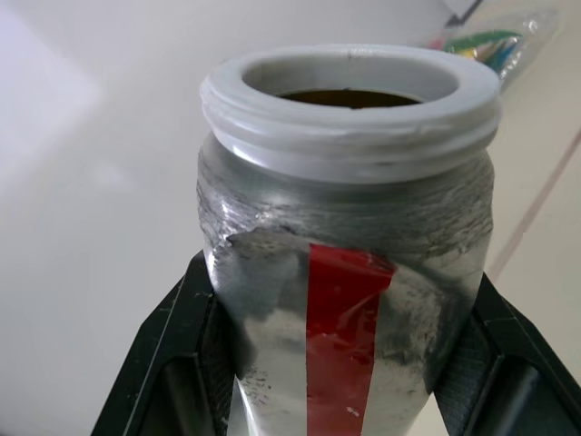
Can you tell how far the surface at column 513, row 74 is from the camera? Looks like 0.343 m.
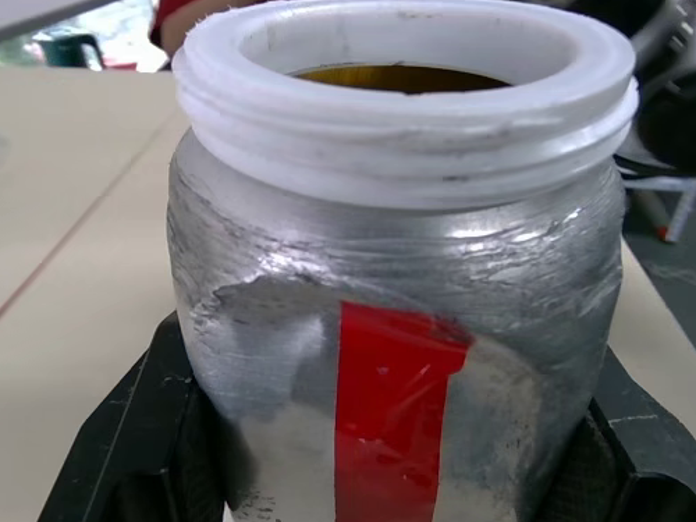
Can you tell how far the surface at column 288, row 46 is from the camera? Looks like 0.066 m.
